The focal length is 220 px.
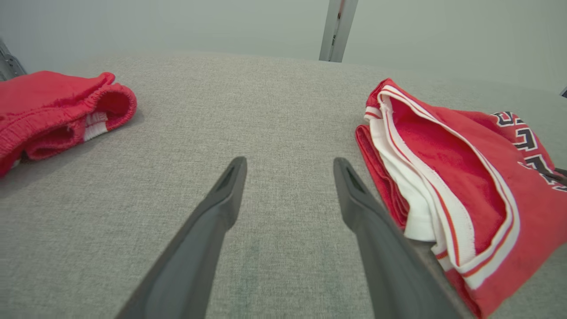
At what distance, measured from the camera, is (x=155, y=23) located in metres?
0.595

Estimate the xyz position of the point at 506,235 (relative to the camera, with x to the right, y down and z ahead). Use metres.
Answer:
(0.148, 0.055, 0.136)

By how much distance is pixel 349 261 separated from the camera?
0.145 m

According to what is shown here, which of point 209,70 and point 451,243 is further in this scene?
point 209,70

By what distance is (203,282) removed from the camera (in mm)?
64

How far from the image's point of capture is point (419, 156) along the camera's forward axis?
0.591ft

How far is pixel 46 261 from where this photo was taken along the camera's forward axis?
127mm

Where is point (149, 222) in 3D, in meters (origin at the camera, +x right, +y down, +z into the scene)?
(-0.094, 0.049, 0.150)

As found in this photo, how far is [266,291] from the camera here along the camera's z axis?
0.429 ft

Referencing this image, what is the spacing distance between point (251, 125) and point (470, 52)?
33.27 inches

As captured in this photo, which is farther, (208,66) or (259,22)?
(259,22)

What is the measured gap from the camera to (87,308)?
0.116 m

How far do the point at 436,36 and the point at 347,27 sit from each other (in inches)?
11.04

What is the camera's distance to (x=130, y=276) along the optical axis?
128 millimetres

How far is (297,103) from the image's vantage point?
0.263 m

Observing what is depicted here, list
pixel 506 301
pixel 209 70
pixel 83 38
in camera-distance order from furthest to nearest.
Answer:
pixel 83 38, pixel 209 70, pixel 506 301

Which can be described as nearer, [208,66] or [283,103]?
[283,103]

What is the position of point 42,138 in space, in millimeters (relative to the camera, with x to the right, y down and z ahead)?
(-190, -12, 161)

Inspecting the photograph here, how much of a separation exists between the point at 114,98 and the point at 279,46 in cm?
55.3

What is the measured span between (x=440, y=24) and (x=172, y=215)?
838 millimetres

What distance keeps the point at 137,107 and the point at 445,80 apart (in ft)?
1.544

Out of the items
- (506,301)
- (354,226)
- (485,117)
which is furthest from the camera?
(485,117)

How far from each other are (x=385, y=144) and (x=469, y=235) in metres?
0.089
